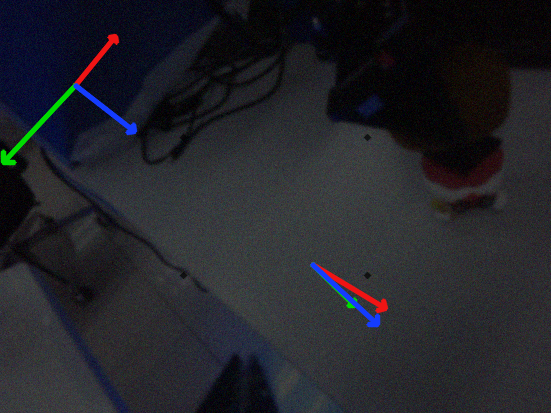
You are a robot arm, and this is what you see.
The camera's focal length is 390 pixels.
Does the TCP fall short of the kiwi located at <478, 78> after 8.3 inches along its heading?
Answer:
No
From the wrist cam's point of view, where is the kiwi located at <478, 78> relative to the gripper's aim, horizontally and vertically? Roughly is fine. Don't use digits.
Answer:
Right by four inches, up by one inch
